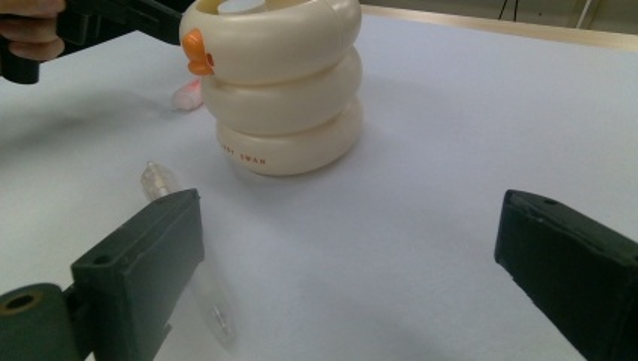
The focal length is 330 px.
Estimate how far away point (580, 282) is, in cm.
6.4
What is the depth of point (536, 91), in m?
0.26
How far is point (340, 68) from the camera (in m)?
0.18
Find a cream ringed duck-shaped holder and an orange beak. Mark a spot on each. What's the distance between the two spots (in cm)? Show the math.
Cream ringed duck-shaped holder: pixel (279, 83), depth ~ 16.8 cm
Orange beak: pixel (194, 51), depth ~ 15.8 cm
Difference across the image ~ 4.2 cm
Depth difference = 16.8 - 15.8 = 1.0 cm
Total distance = sqrt(difference across the image**2 + depth difference**2) = sqrt(4.2**2 + 1.0**2) = 4.3 cm
